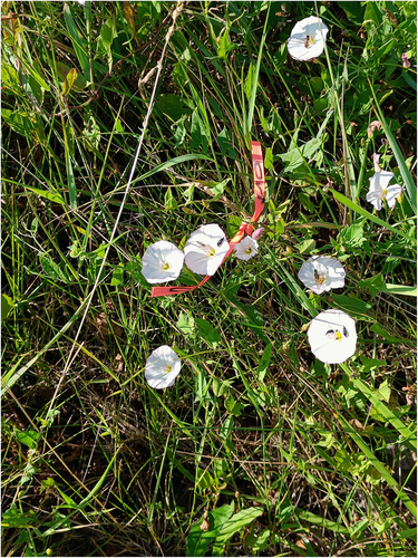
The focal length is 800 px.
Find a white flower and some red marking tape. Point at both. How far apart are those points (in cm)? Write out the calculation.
White flower: pixel (332, 336), depth ≈ 40.0 cm
Red marking tape: pixel (243, 224), depth ≈ 39.1 cm
Difference across the image ≈ 7.1 cm
Depth difference = 40.0 - 39.1 = 0.9 cm
Distance = √(difference across the image² + depth difference²) = √(7.1² + 0.9²) = 7.2 cm
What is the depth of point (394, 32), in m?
0.41
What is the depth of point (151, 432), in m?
0.44
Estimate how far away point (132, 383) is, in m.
0.45
